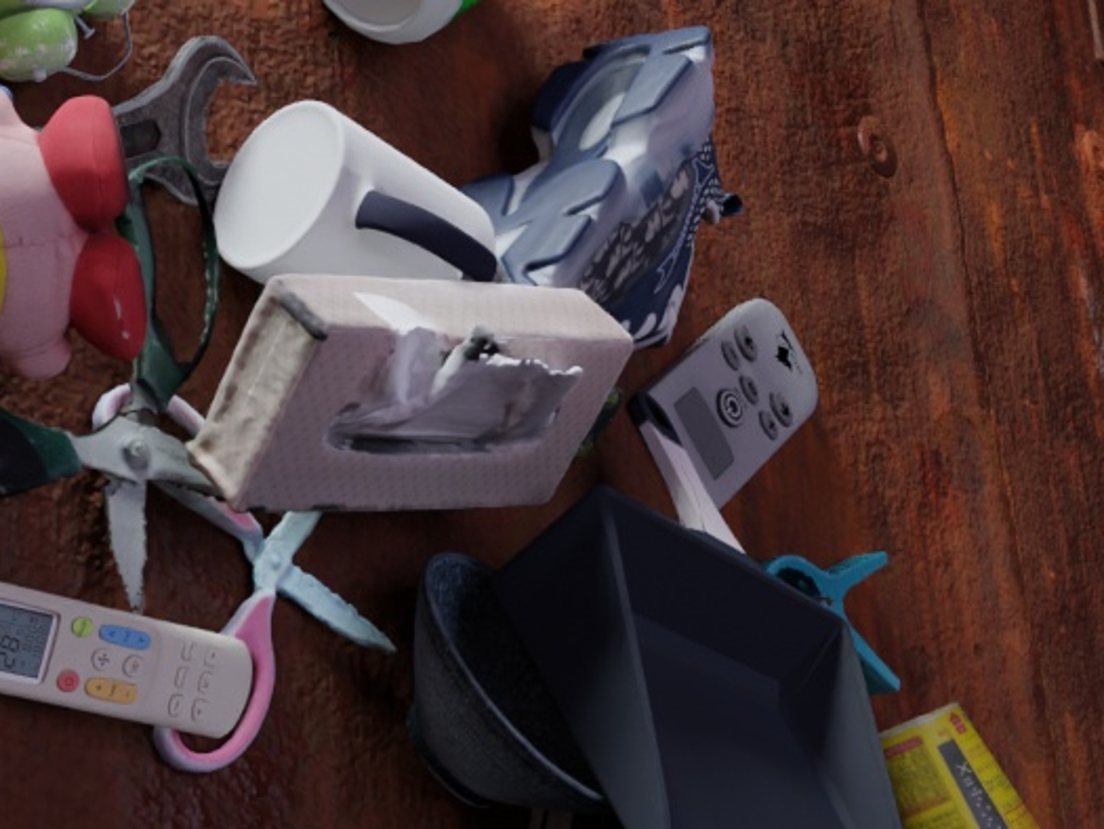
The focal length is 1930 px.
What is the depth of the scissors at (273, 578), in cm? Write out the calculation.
Edge pixels: (95, 402), (271, 698)
True size across the line of sight: about 14.0 cm
Size in pixels = sqrt((271 - 95)^2 + (698 - 402)^2) = 344 px
Depth = focal length * true size / size in pixels = 1930 * 14.0 / 344 = 78.5 cm
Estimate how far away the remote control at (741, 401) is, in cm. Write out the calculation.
Edge pixels: (680, 445), (795, 334)
True size across the line of sight: about 8.8 cm
Size in pixels = sqrt((795 - 680)^2 + (445 - 334)^2) = 160 px
Depth = focal length * true size / size in pixels = 1930 * 8.8 / 160 = 106.2 cm
